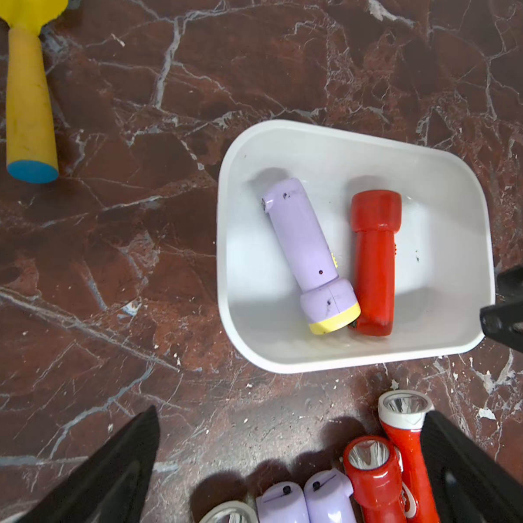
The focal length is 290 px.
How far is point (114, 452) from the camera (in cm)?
7.4
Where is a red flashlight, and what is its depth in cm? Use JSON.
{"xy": [374, 263], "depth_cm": 26.1}
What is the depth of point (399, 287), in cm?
30.8
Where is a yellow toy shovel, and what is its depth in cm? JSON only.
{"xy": [28, 104], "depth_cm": 18.9}
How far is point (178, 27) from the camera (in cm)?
25.6
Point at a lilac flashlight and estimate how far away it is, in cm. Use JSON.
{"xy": [306, 253], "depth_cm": 23.6}
